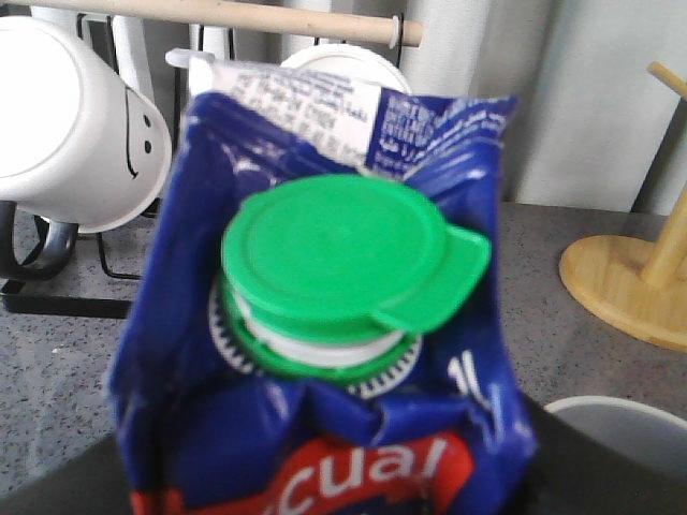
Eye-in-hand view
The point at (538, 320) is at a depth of 37.9 cm.
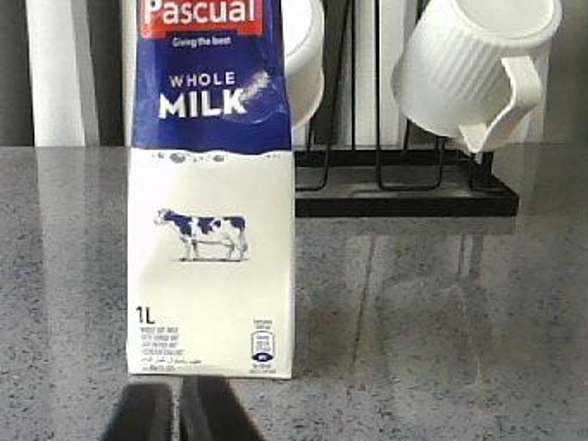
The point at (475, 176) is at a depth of 65.1 cm.
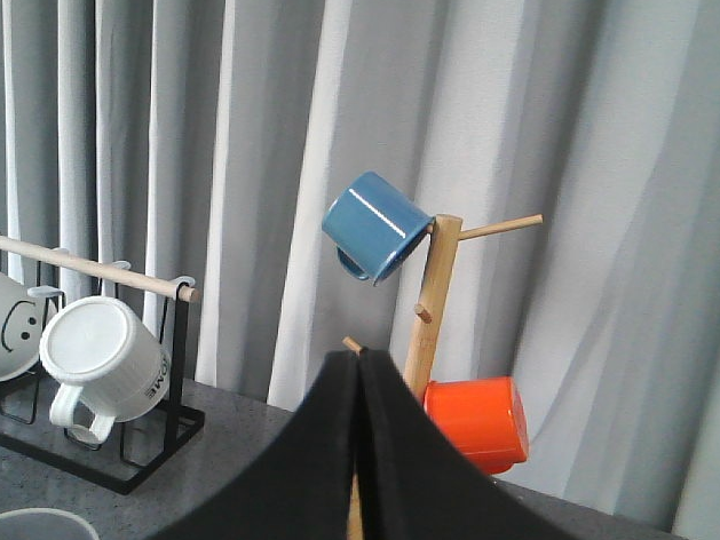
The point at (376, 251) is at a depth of 43.0 cm.
